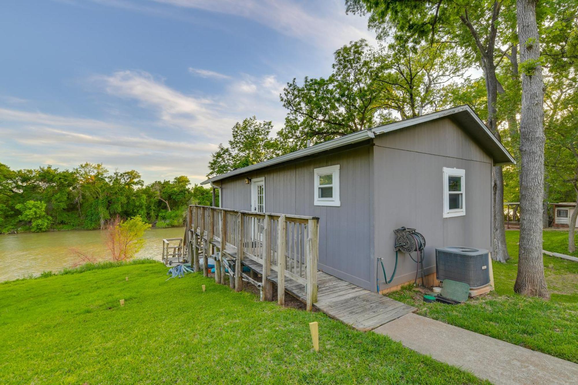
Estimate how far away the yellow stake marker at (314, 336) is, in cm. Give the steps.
Opposite edges: (313, 321), (318, 351)
Physical size parallel to the image plane: about 30.8 cm
Size in the image = sqrt((318 - 313)^2 + (351 - 321)^2) = 30 px
Focal length: about 230 px
Depth = focal length * physical size / size in the image = 230 * 30.8 / 30 = 236.1 cm
